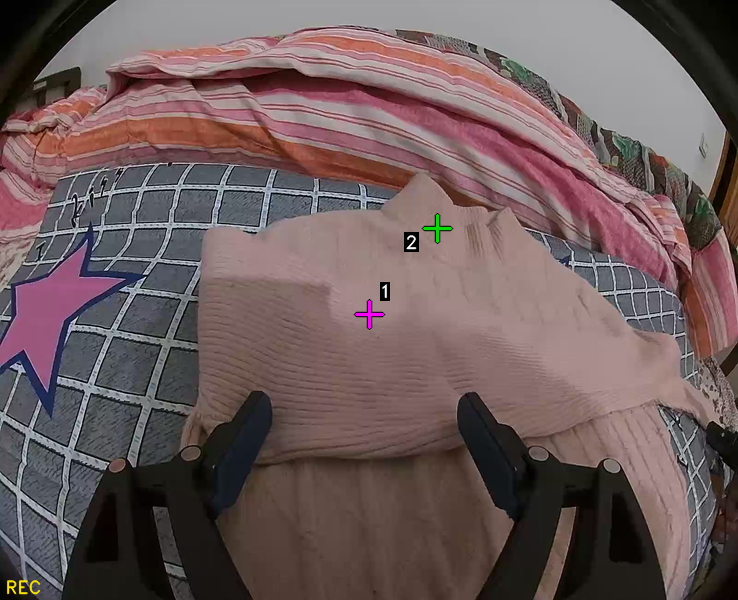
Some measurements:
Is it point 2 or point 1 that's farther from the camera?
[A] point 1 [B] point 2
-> [B] point 2
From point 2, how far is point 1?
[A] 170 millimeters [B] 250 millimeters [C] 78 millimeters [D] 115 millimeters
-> [D] 115 millimeters
